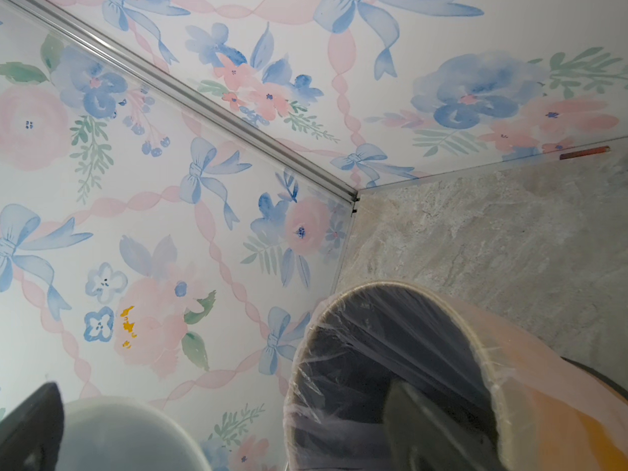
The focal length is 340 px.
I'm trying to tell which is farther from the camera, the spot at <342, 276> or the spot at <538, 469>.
spot at <342, 276>
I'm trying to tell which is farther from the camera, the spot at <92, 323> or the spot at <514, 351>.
spot at <92, 323>
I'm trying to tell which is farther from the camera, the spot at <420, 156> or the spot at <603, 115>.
spot at <420, 156>
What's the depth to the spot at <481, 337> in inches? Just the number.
11.1
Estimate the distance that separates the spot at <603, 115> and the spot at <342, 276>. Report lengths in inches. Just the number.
19.0
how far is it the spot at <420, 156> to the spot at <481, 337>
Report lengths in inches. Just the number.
19.0
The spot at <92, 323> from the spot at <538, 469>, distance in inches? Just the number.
24.4
